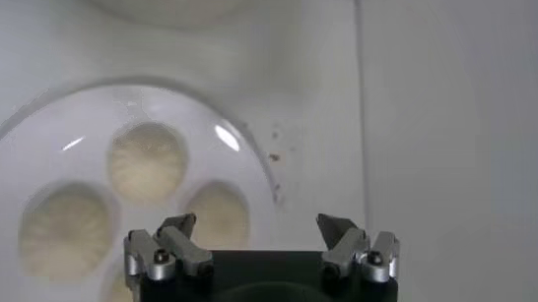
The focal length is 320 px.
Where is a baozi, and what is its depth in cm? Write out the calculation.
Location: (148, 159)
Opposite edges: (107, 162), (186, 162)
Size in the image = 186 − 107 = 79 px
Physical size ≈ 8.6 cm
Depth = focal length × physical size / size in the image = 320 × 8.6 / 79 = 34.8 cm
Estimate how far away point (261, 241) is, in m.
0.392
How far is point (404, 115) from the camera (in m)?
0.439
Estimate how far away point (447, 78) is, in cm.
38.3
